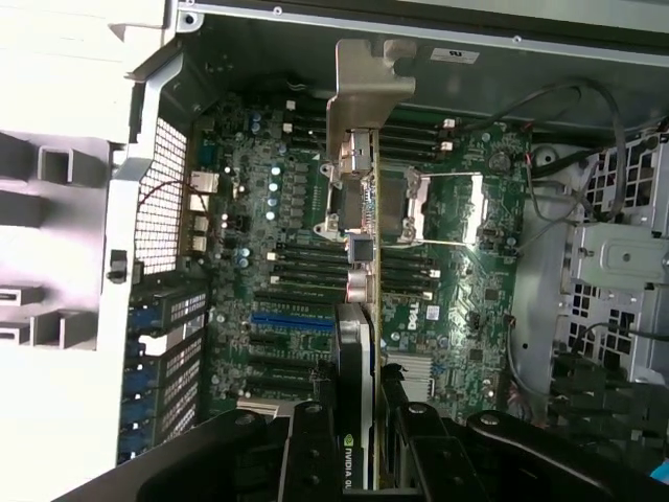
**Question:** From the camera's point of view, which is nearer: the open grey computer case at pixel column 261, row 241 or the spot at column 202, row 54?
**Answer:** spot at column 202, row 54

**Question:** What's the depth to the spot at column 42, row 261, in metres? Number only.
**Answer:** 0.397

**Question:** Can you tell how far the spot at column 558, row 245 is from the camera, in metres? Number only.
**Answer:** 0.402

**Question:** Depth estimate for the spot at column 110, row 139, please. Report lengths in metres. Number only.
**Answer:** 0.397

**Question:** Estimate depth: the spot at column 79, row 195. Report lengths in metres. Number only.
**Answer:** 0.395

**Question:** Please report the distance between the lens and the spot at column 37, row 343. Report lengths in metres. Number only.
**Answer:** 0.360

